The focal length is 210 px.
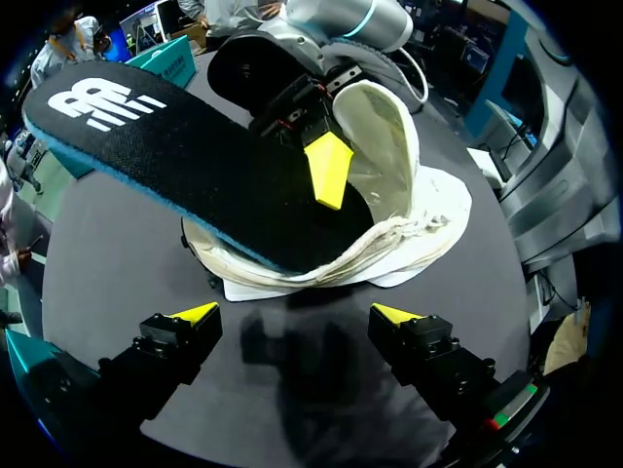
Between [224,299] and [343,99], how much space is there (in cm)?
19.2

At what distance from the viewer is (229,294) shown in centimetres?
17.6

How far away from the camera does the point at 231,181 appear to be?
7.9 centimetres

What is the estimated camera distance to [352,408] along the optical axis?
5.53 inches

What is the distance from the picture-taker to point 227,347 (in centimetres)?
16.3

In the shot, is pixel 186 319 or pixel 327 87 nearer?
pixel 186 319

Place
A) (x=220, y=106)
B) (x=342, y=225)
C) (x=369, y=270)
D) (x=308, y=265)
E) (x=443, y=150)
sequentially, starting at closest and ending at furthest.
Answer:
(x=308, y=265), (x=342, y=225), (x=369, y=270), (x=443, y=150), (x=220, y=106)

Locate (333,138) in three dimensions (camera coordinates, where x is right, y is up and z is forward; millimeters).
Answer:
(16, 52, 104)

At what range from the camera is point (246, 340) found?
0.550 ft

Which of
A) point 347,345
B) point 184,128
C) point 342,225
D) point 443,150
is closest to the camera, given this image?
point 184,128

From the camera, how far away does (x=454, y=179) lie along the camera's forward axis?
6.94 inches

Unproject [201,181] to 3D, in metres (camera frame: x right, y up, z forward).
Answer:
(-0.039, 0.020, 0.070)

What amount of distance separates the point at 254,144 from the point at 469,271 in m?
0.273

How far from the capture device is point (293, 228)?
9.9 centimetres

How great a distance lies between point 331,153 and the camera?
103mm

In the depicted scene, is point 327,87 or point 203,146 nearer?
point 203,146

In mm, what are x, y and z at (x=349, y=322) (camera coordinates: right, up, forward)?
(42, -83, 178)

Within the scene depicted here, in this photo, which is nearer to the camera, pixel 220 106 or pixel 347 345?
pixel 347 345

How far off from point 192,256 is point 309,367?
0.163m

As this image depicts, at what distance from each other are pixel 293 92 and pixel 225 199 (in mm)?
112

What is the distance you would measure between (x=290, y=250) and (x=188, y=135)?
6.9 cm

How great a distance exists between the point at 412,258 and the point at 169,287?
238 millimetres

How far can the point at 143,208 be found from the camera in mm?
222
